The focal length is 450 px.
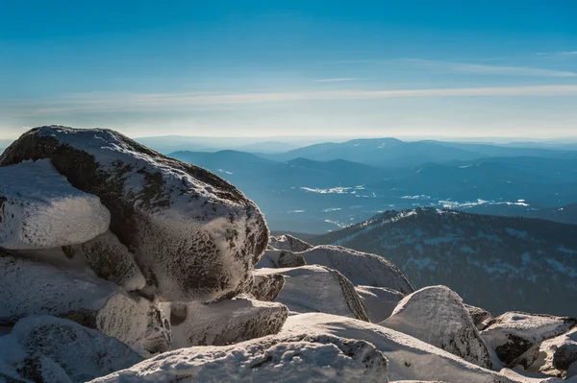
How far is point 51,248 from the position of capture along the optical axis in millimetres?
12758

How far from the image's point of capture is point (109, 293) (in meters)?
11.8

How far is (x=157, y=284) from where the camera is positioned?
501 inches

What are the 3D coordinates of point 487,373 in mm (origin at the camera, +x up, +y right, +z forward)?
(-5375, 5841, 13312)

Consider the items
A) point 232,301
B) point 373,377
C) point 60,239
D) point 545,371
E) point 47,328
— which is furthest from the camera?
point 545,371

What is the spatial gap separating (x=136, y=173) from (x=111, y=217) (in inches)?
56.3

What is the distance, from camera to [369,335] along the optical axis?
14250mm

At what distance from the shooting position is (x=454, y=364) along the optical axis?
13578mm

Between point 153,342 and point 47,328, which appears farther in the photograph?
point 153,342

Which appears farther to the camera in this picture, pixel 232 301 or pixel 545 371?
pixel 545 371

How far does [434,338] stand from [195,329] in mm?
9458

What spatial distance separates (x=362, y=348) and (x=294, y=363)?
1.21m

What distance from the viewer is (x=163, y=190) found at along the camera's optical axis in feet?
41.1

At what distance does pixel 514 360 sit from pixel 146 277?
16.2 m

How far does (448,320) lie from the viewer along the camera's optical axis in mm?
18375

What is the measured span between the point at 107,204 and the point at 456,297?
14826 millimetres

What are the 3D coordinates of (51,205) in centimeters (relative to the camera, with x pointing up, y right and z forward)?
(-37, -601, 1147)

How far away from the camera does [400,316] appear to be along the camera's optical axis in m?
18.3

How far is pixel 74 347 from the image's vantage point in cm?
994

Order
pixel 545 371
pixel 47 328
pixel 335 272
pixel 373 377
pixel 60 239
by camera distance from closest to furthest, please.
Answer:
pixel 373 377 → pixel 47 328 → pixel 60 239 → pixel 545 371 → pixel 335 272

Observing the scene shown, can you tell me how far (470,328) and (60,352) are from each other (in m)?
15.3

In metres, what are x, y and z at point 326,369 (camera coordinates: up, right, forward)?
(-2.83, 0.61, 7.21)

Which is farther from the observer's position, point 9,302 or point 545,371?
point 545,371
